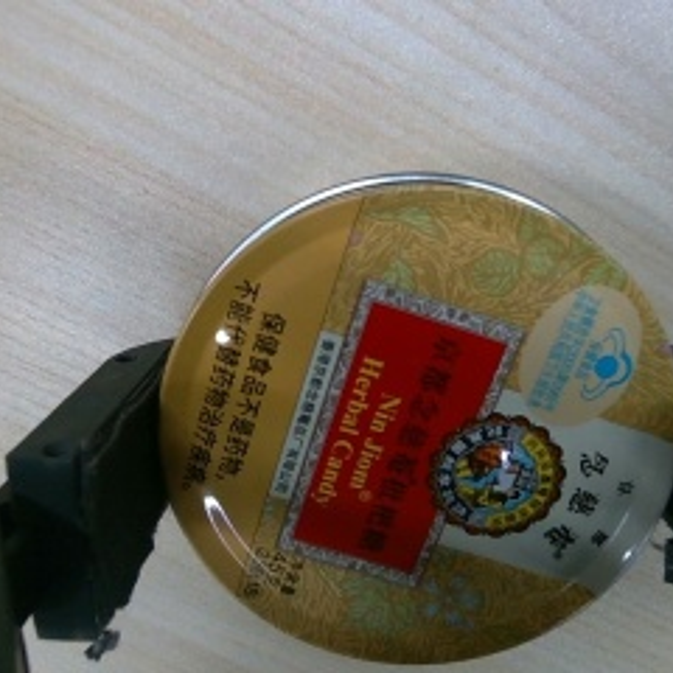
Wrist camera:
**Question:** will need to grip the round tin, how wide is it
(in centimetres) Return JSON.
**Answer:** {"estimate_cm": 6.0}

